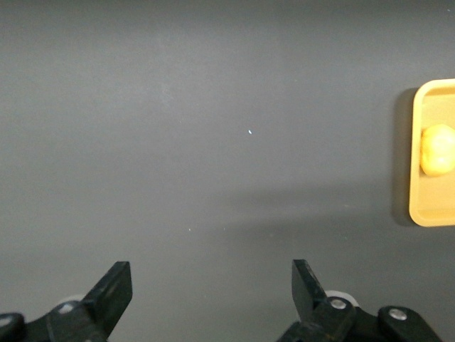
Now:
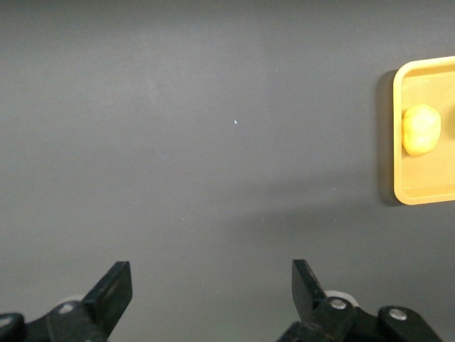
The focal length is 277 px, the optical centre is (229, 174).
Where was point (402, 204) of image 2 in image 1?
[416, 224]
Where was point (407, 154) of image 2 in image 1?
[424, 174]
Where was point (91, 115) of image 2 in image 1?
[100, 117]
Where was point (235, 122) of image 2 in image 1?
[249, 131]
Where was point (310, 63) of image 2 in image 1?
[329, 75]
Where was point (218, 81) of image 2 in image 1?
[234, 89]
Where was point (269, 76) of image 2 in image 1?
[287, 87]
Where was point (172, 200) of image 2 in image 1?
[179, 209]
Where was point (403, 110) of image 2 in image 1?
[422, 129]
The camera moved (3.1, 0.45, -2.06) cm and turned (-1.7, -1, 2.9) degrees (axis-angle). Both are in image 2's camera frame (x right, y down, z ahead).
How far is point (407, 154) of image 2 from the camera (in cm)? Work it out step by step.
Same point in image 1: (424, 174)
Lens distortion: small
Corrected for the turn = (424, 174) rotated by (1.7, 1, -2.9) degrees = (431, 156)
Disparity in x = 431 - 407 = 24 px
Pixels from centre = 431 - 229 = 202 px
Depth = (focal length · move right - pixels from centre · move ahead) / disparity = (277 · 3.1 - 202 · (-2.06)) / 24 = (858.7 - (-416.12)) / 24 = 1274.82 / 24 = 53.1 cm
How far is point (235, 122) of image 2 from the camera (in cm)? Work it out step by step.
Same point in image 1: (249, 131)
Lens distortion: small
Corrected for the turn = (249, 131) rotated by (1.7, 1, -2.9) degrees = (252, 121)
Disparity in x = 252 - 235 = 17 px
Pixels from centre = 252 - 229 = 23 px
Depth = (focal length · move right - pixels from centre · move ahead) / disparity = (277 · 3.1 - 23 · (-2.06)) / 17 = (858.7 - (-47.38)) / 17 = 906.08 / 17 = 53.3 cm
